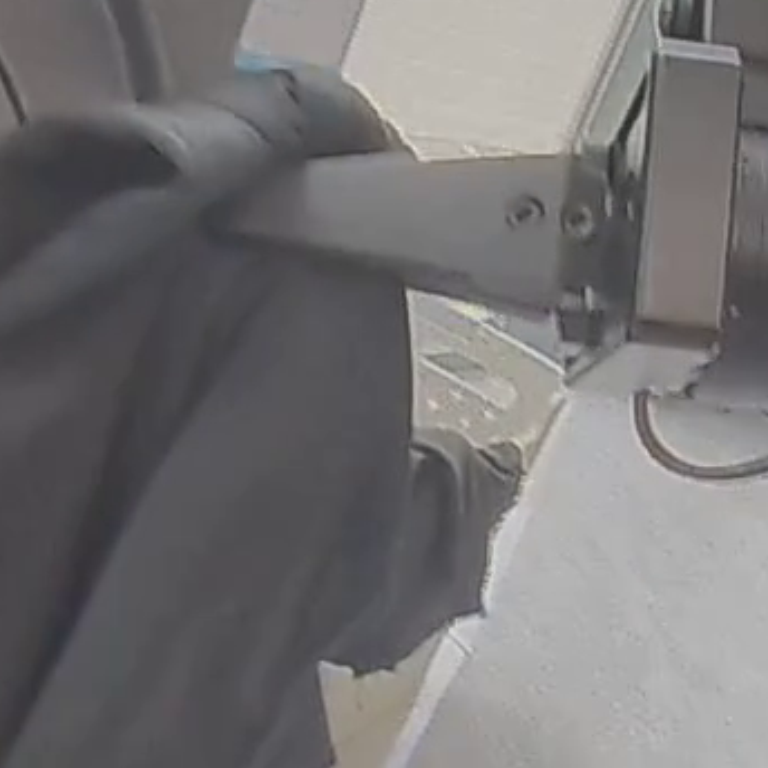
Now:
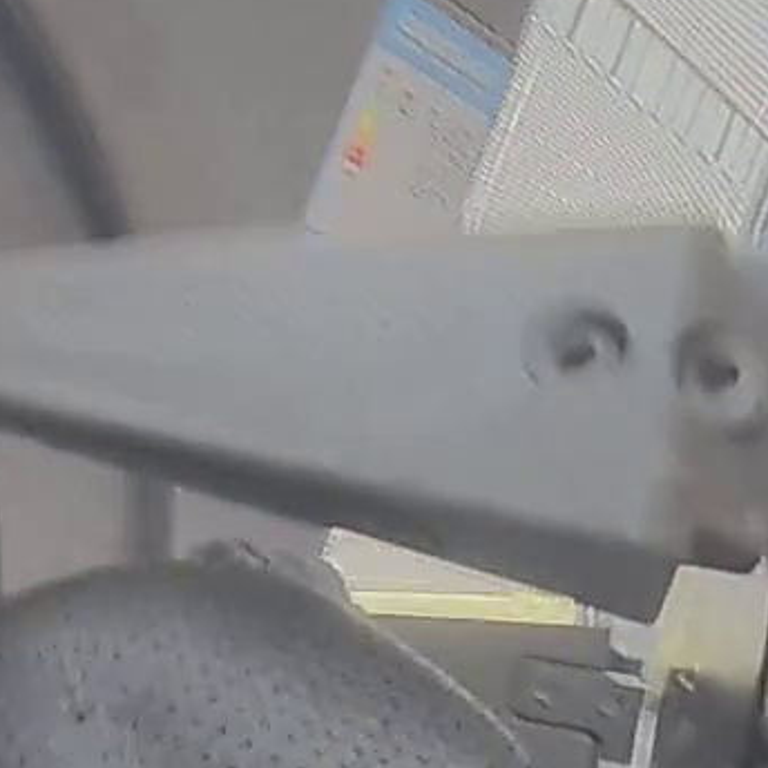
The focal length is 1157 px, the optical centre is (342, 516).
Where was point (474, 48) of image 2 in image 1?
out of view
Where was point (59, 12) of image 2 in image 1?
out of view
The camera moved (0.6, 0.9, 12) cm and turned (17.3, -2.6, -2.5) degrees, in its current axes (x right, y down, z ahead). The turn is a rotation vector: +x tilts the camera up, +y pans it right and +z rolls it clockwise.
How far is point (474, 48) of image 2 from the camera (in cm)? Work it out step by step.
Same point in image 1: out of view, so can't triangulate
Depth by eye ≈ 33.7 cm
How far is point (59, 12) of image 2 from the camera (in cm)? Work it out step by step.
Same point in image 1: out of view, so can't triangulate
Depth by eye ≈ 24.1 cm
